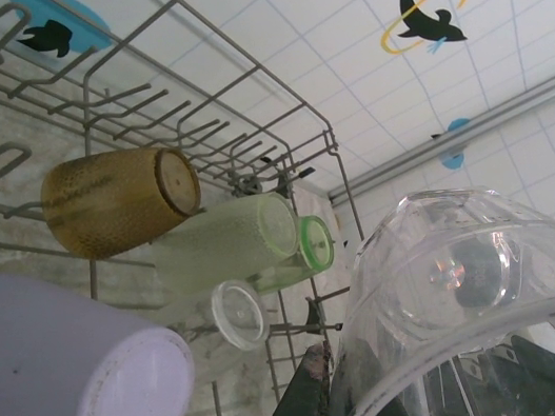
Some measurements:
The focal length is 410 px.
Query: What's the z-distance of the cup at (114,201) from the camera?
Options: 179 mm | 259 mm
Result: 259 mm
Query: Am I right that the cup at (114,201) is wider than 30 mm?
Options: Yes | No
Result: Yes
